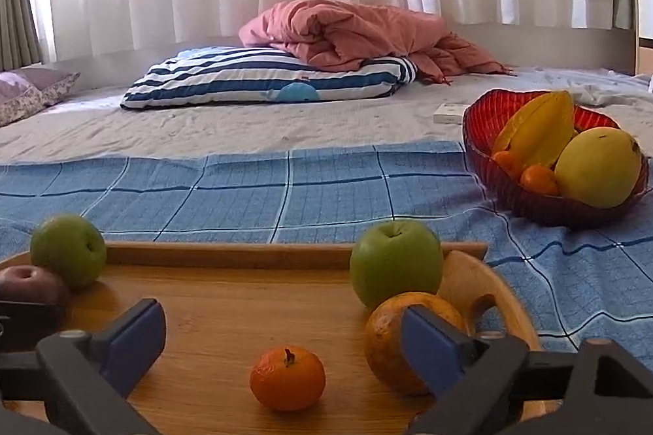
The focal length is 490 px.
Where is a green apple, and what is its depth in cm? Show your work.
Position in the image: (397, 256)
Opposite edges: (349, 271), (442, 249)
Span in pixels = √((442 − 349)² + (271 − 249)²) = 96 px
True span ≈ 5.7 cm
Distance = focal length × true span ÷ span in pixels = 490 × 5.7 ÷ 96 = 29.1 cm
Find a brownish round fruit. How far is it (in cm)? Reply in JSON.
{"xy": [382, 350], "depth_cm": 21.5}
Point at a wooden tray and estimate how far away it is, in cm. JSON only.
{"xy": [233, 303], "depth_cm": 32.0}
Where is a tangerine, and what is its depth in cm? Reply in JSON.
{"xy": [288, 379], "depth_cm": 21.4}
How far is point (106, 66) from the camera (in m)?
1.659
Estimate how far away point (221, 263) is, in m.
0.364
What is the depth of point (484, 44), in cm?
151.2
